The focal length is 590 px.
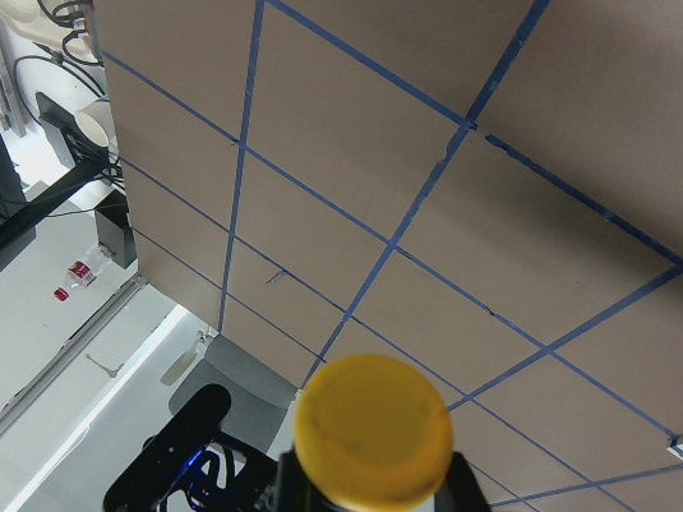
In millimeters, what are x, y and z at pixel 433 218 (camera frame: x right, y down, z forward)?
(106, -43, 691)

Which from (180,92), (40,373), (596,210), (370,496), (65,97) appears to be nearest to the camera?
(370,496)

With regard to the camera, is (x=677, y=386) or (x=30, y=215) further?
(x=30, y=215)

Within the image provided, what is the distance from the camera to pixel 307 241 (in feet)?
2.873

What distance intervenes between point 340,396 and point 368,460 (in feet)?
0.057

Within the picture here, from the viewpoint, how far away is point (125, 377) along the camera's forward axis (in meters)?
2.294

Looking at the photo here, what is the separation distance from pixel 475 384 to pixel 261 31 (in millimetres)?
603

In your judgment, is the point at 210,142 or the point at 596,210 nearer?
the point at 596,210

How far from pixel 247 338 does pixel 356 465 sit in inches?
47.04

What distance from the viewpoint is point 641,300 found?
613mm

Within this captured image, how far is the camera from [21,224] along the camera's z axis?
43.80 inches

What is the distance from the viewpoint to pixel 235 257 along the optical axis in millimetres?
1035

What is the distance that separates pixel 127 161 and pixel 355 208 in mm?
447

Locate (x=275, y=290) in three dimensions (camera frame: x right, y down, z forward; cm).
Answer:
(-11.8, 6.2, 105.3)

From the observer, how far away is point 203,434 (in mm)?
291

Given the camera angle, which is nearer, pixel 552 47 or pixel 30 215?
pixel 552 47

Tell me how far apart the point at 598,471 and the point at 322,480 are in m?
0.924

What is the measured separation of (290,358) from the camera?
4.104 ft

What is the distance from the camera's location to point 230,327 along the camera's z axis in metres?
1.301

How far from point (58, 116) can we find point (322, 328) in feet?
2.211

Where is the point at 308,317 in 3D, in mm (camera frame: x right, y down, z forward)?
(-60, 110, 1061)

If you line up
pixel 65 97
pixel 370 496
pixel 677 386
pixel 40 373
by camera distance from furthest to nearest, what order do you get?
pixel 40 373 → pixel 65 97 → pixel 677 386 → pixel 370 496

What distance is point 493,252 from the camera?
679 mm
